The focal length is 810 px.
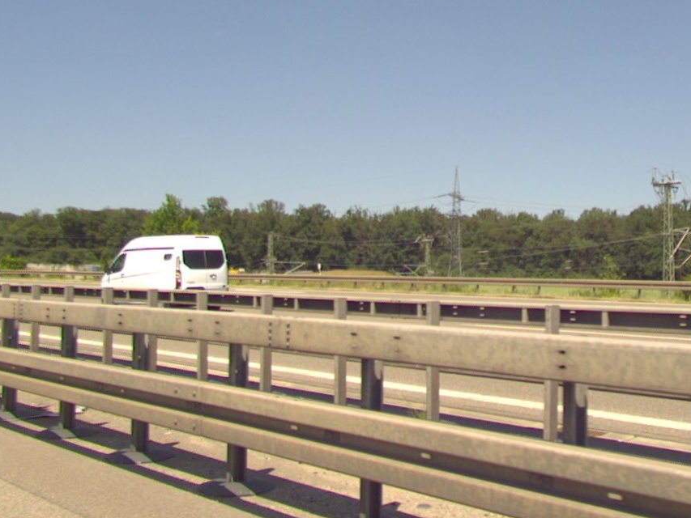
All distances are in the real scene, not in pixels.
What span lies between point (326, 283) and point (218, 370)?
2959 cm

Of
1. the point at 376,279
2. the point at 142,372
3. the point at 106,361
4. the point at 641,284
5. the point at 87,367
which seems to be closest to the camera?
the point at 142,372

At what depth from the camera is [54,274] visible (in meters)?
77.3

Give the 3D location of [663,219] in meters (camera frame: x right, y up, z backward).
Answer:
(22.44, 2.69, -54.55)

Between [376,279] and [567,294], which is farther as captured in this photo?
[376,279]

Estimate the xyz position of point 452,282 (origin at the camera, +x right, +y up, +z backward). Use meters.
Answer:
(4.79, -1.00, -35.53)

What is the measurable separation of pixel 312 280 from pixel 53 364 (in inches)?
1174

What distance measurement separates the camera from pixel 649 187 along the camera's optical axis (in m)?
55.2

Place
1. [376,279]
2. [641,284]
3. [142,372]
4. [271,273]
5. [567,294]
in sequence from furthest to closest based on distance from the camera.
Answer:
[376,279] > [567,294] > [641,284] > [271,273] > [142,372]

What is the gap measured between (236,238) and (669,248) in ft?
133

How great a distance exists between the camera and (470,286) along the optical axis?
114 ft

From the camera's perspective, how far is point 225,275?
74.9 feet

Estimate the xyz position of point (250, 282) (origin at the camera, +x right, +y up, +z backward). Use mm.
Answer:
(-2542, -642, -23112)

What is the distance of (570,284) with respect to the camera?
101 feet

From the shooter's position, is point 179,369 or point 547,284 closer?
point 179,369

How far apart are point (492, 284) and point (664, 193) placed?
2722cm

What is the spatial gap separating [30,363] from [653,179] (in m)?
49.9

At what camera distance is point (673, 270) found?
54.4m

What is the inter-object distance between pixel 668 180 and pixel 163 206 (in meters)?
37.9

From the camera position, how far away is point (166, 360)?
13978 mm

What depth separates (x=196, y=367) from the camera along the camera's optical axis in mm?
12934

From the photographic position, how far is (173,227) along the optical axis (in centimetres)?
6422

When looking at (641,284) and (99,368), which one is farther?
(641,284)
